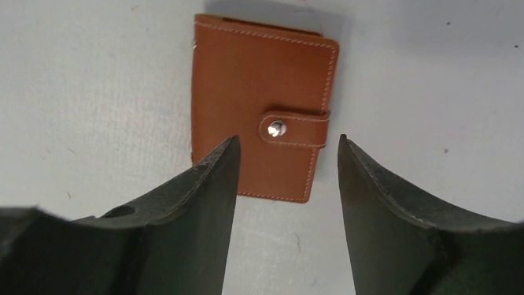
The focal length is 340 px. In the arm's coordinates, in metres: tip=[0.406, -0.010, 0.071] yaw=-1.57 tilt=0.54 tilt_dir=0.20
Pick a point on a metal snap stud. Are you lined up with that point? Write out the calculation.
Metal snap stud: at (278, 127)
Where the gripper would land: (296, 112)
Offset right in the image ≈ -0.010 m
Offset up in the image ≈ -0.010 m
Image right, in the arm's axes = (cos(yaw), sin(yaw)) = (cos(-1.57), sin(-1.57)) = (0.001, -1.000)
Image up, in the arm's axes = (-sin(yaw), cos(yaw)) = (1.000, 0.001)
Move = offset right × image right + offset up × image up = -0.010 × (0.001, -1.000) + (-0.010) × (1.000, 0.001) = (-0.010, 0.010) m
New position = tip + move = (0.406, -0.010) + (-0.010, 0.010) = (0.396, 0.000) m
Length of the move = √((-0.010)² + 0.010²) = 0.014 m
Lined up (within 0.02 m)? 0.014 < 0.02, so yes
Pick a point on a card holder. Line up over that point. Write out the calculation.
Card holder: at (264, 65)
Where the gripper would land: (296, 112)
Offset right in the image ≈ -0.018 m
Offset up in the image ≈ 0.024 m
Image right, in the arm's axes = (cos(yaw), sin(yaw)) = (cos(-1.57), sin(-1.57)) = (0.001, -1.000)
Image up, in the arm's axes = (-sin(yaw), cos(yaw)) = (1.000, 0.001)
Move = offset right × image right + offset up × image up = -0.018 × (0.001, -1.000) + 0.024 × (1.000, 0.001) = (0.024, 0.018) m
New position = tip + move = (0.406, -0.010) + (0.024, 0.018) = (0.430, 0.008) m
Length of the move = √(0.024² + 0.018²) = 0.030 m
Lined up before the move (within 0.02 m)? 0.030 ≥ 0.02, so no
